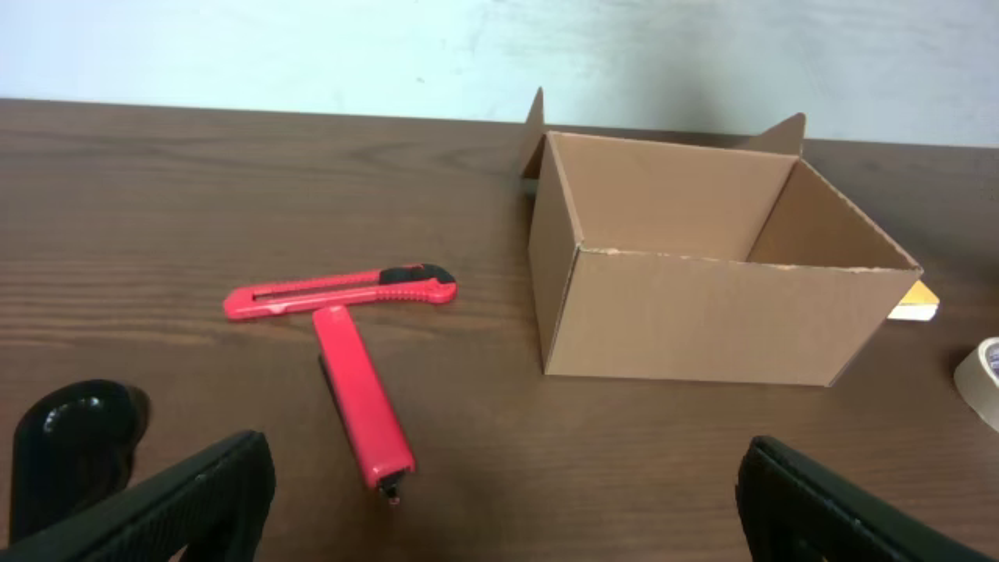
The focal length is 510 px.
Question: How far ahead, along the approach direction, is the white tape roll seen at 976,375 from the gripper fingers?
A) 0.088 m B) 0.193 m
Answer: B

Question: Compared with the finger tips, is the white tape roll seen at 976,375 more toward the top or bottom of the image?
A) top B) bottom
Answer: A

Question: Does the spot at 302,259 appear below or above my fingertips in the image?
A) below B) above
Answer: B

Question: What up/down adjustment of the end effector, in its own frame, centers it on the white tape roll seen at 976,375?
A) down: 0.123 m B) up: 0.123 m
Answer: A

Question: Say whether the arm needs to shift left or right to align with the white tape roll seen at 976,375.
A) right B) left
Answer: A

